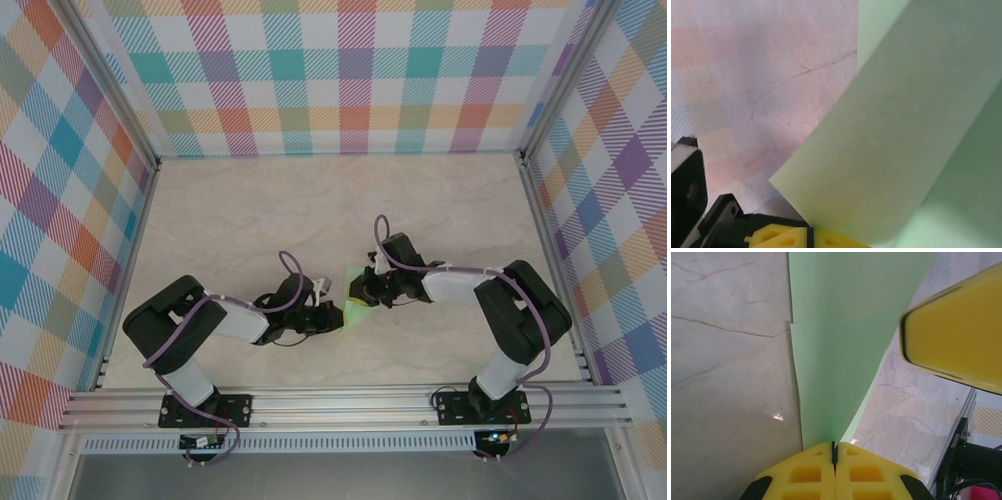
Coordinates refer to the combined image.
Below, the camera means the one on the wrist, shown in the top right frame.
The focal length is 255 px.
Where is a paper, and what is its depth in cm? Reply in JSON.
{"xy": [894, 138], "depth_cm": 8.6}
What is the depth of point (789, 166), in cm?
9.1
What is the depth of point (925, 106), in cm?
8.0
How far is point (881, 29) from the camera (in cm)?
8.7
